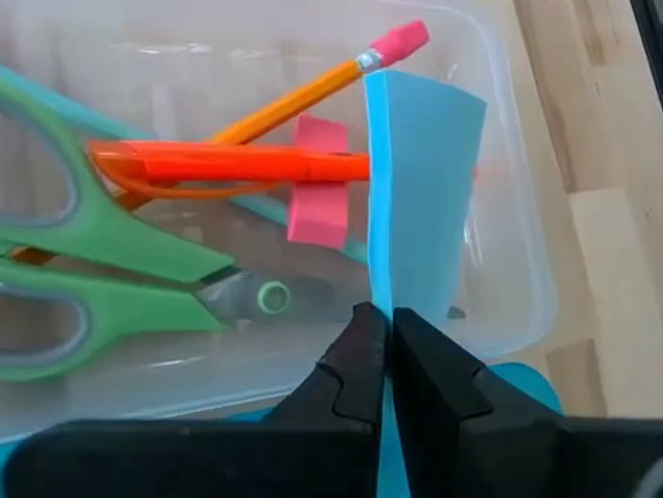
The z-distance from the camera to the pink eraser at x=317, y=221 is 14.5 cm.
The z-distance from the camera to the orange-red marker at x=236, y=167 is 13.4 cm.
The z-distance from the camera to the spot at x=71, y=262 is 14.2 cm.
